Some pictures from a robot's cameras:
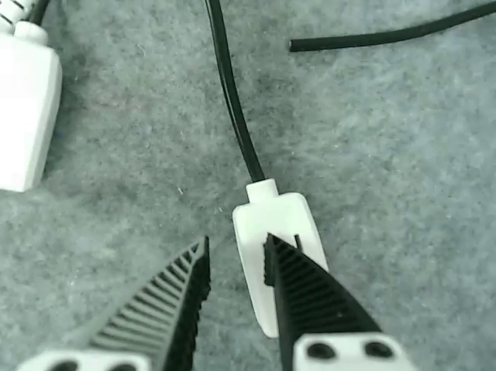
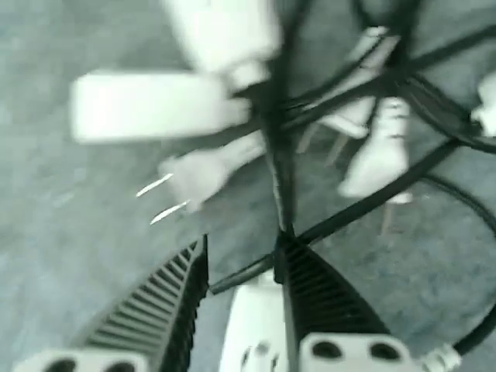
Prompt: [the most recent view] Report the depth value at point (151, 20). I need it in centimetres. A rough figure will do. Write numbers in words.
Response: twelve centimetres

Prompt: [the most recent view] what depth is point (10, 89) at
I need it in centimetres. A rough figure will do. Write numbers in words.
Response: thirteen centimetres

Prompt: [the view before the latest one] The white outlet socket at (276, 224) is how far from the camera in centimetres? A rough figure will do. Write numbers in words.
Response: thirteen centimetres

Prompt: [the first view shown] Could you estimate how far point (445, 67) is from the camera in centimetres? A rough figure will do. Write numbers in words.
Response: fifteen centimetres

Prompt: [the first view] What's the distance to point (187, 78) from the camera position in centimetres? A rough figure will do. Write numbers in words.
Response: fourteen centimetres

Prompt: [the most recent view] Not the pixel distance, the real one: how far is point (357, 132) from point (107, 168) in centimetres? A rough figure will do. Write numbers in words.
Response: ten centimetres

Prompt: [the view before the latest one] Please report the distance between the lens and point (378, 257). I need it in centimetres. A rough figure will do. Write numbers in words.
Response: sixteen centimetres

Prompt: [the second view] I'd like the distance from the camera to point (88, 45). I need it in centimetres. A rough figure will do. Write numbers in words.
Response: twelve centimetres

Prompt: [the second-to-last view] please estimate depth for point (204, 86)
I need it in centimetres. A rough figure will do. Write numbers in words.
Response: fourteen centimetres

